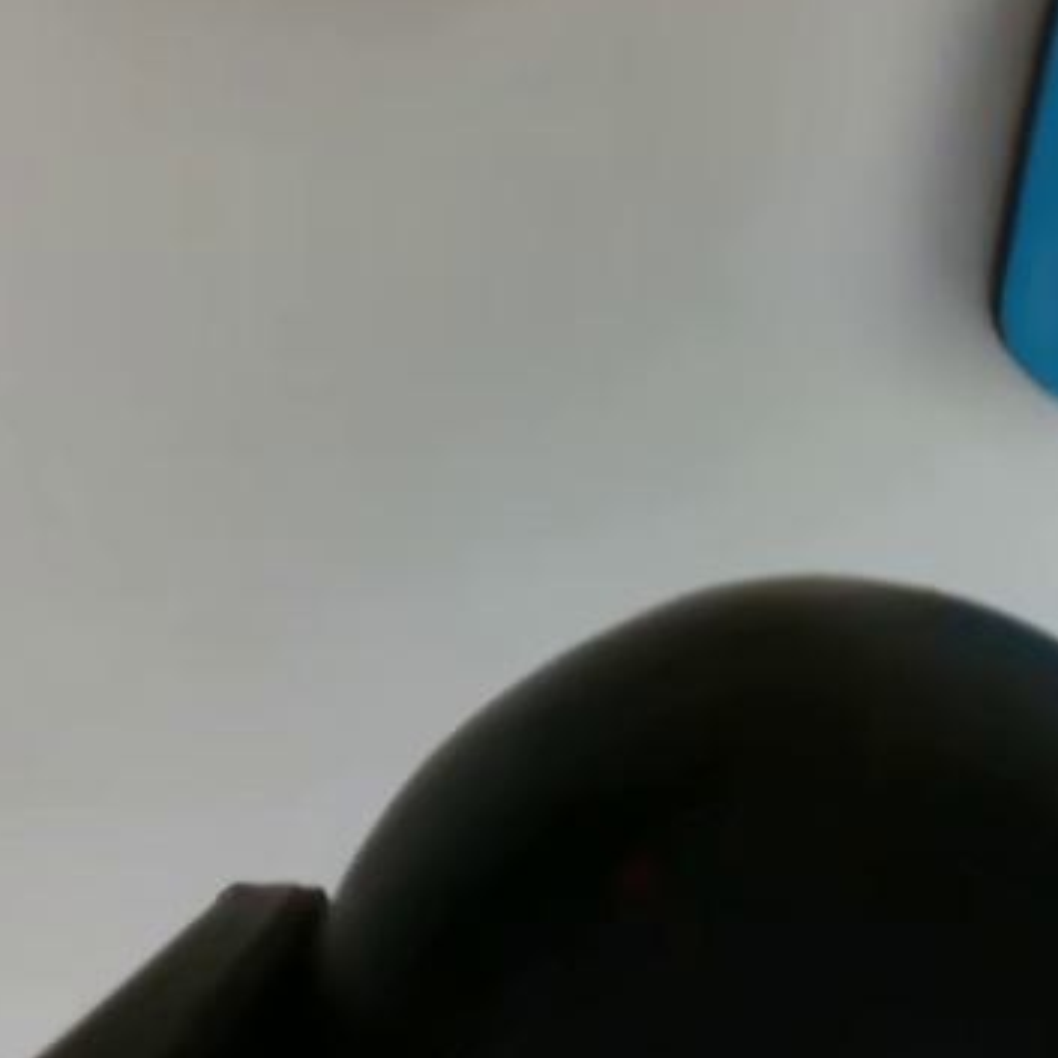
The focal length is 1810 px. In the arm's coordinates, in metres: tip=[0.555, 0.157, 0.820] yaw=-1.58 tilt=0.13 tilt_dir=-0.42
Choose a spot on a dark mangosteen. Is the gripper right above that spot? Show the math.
Dark mangosteen: pixel (819, 852)
Going straight down, the gripper lands at: (746, 551)
Error right in the picture ~ -0.002 m
Error up in the picture ~ 0.025 m (as if seen from straight overhead; perspective puts the point's pixel below the landing spot)
Picture right, in the arm's axes = (cos(yaw), sin(yaw)) = (cos(-1.58), sin(-1.58)) = (-0.009, -1.000)
Picture up, in the arm's axes = (-sin(yaw), cos(yaw)) = (1.000, -0.009)
Move = error right * picture right + error up * picture up = -0.002 * (-0.009, -1.000) + 0.025 * (1.000, -0.009) = (0.025, 0.002) m
New position = tip + move = (0.555, 0.157) + (0.025, 0.002) = (0.580, 0.159) m
Distance to move = sqrt(0.025**2 + 0.002**2) = 0.025 m
Lined up (within 0.02 m)? 0.025 >= 0.02, so no
